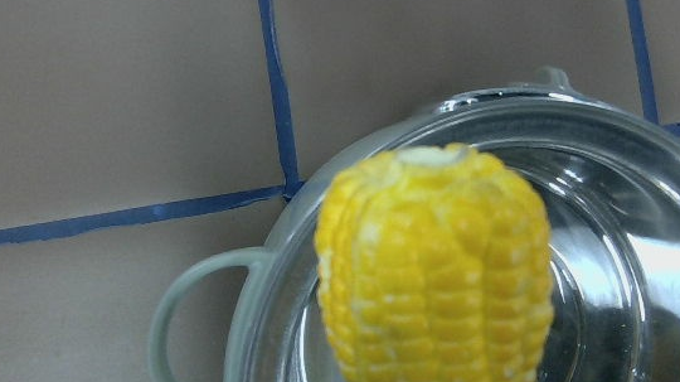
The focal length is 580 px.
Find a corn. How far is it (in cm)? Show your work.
Location: (431, 235)
Endpoints: (322, 315), (551, 305)
Size in pixels = √((551 - 322)² + (315 - 305)²) = 229 px
Actual size ≈ 5.3 cm
Depth = focal length · actual size / size in pixels = 580 · 5.3 / 229 = 13.4 cm
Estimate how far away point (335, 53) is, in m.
0.36
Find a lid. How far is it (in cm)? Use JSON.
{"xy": [661, 339], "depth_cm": 30.9}
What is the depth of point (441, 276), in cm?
12.3
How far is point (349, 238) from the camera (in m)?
0.13
